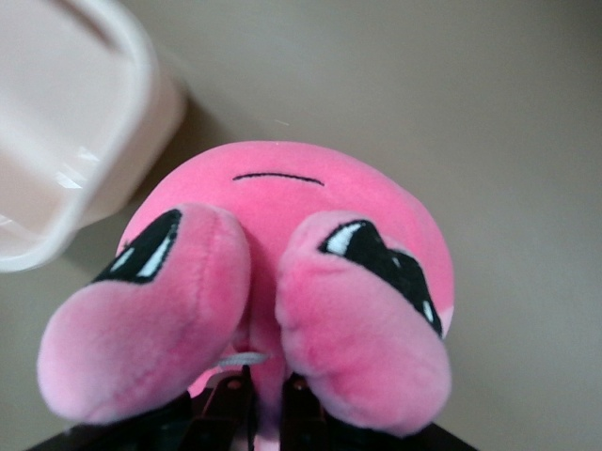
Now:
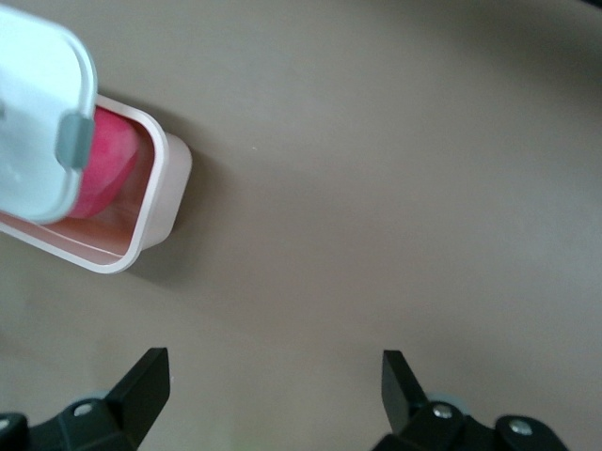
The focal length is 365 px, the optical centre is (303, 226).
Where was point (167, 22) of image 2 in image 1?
out of view
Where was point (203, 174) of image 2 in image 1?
[196, 133]
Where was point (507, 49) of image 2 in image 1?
out of view
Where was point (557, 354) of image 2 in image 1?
out of view
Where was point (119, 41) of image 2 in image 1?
out of view
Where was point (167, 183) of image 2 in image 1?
[139, 144]
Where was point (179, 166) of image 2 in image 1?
[164, 117]
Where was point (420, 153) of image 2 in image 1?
[511, 206]
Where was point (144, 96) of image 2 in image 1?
out of view
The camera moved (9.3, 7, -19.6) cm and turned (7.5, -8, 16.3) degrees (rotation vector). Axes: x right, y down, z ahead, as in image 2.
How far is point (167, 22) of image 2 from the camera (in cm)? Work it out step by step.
In image 1: out of view, so can't triangulate
Depth by eye ≈ 61.1 cm
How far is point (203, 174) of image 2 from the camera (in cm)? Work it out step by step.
In image 1: (196, 133)
Lens distortion: small
With the camera's turn undone = (196, 133) rotated by (-7.5, 8, -16.3) degrees = (237, 209)
Disparity in y = 209 - 174 = 35 px
Pixels from centre = 209 - 226 = -17 px
Depth = (focal length * move down - pixels from centre * move ahead) / disparity = (365 * 7 - (-17) * (-19.6)) / 35 = (2555 - 333.2) / 35 = 2221.8 / 35 = 63.5 cm
